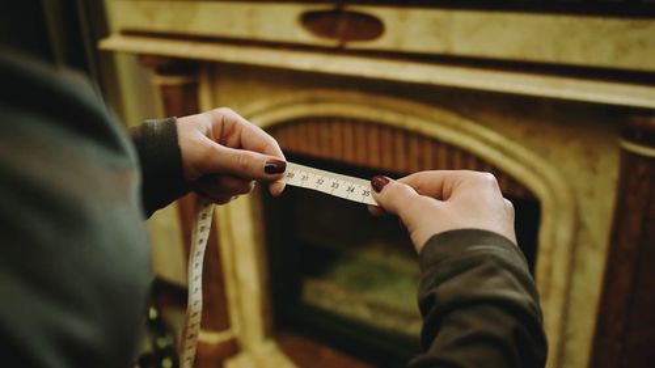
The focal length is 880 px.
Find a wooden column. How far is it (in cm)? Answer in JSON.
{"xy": [214, 278], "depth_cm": 210.4}
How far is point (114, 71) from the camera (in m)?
2.26
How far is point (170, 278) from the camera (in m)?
2.49
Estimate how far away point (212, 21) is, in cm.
175.0
